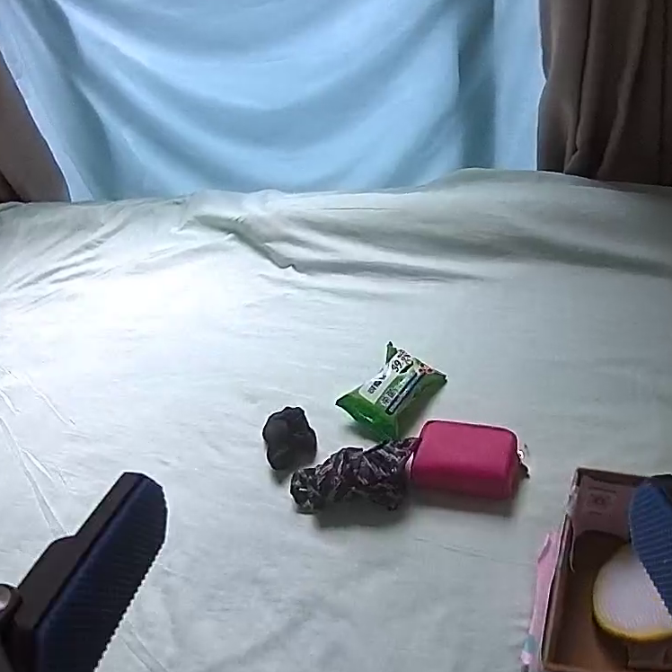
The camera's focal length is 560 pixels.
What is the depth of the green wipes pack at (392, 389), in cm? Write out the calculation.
Actual size ≈ 8.8 cm
Edges: (361, 425), (420, 359)
Size in pixels = √((420 - 361)² + (425 - 359)²) = 89 px
Depth = focal length × actual size / size in pixels = 560 × 8.8 / 89 = 55.4 cm
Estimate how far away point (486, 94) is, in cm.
89.1
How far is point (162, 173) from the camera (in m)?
1.072
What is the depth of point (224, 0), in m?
0.821
